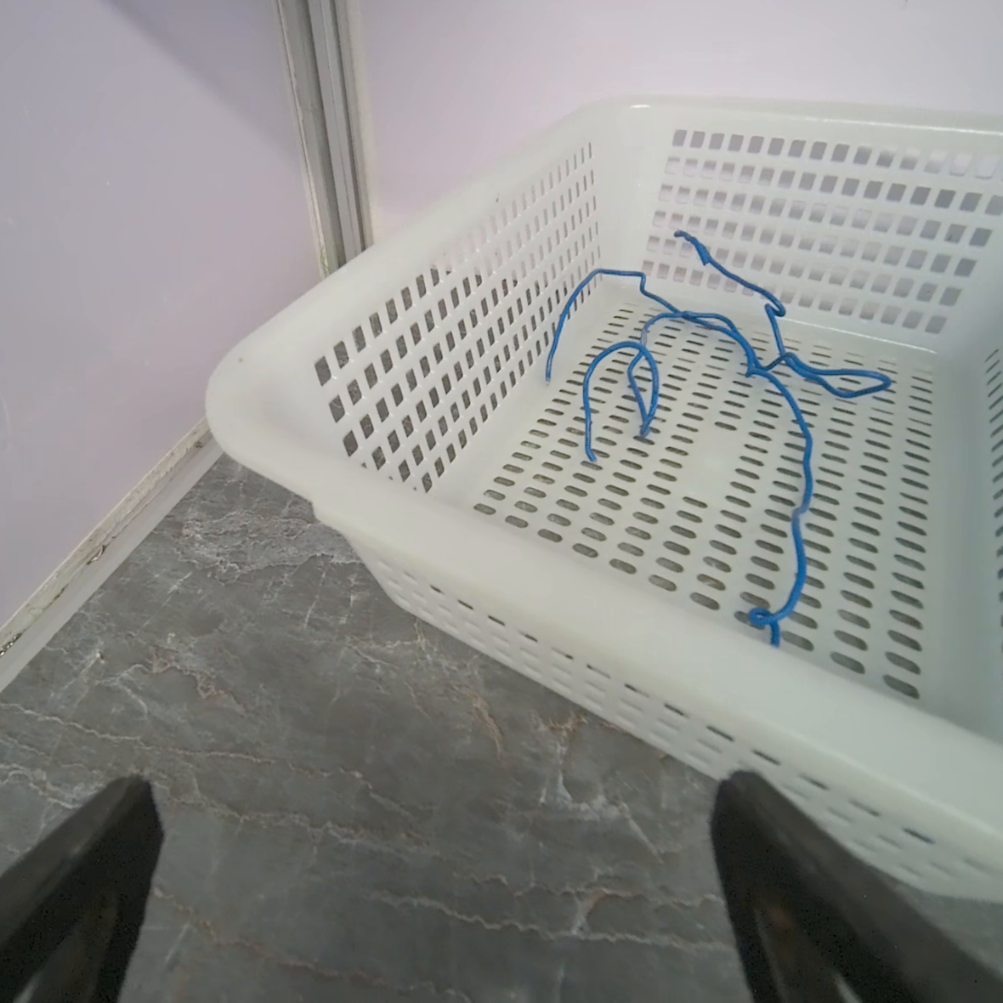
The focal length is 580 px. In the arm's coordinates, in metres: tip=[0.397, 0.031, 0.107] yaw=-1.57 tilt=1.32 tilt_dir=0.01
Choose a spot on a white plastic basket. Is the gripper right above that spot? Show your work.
White plastic basket: pixel (983, 707)
Spot straight below the gripper: (437, 964)
Error right in the image ≈ 0.177 m
Error up in the image ≈ 0.055 m
Image right, in the arm's axes = (cos(yaw), sin(yaw)) = (cos(-1.57), sin(-1.57)) = (0.001, -1.000)
Image up, in the arm's axes = (-sin(yaw), cos(yaw)) = (1.000, 0.001)
Move = error right × image right + error up × image up = 0.177 × (0.001, -1.000) + 0.055 × (1.000, 0.001) = (0.055, -0.177) m
Target = tip + move = (0.397, 0.031) + (0.055, -0.177) = (0.452, -0.146) m
Distance to move = √(0.055² + (-0.177)²) = 0.185 m
Lined up (within 0.02 m)? 0.185 ≥ 0.02, so no
